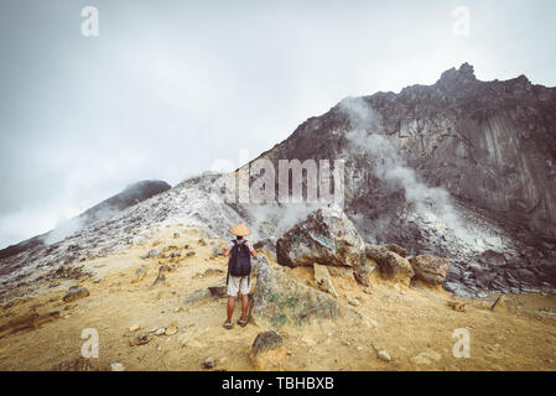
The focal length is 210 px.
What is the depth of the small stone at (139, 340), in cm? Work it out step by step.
Edges: (129, 342), (150, 337)
Actual size: about 37.8 cm
Size in the image = sqrt((150 - 129)^2 + (342 - 337)^2) = 22 px
Distance = focal length * actual size / size in the image = 210 * 37.8 / 22 = 360.8 cm
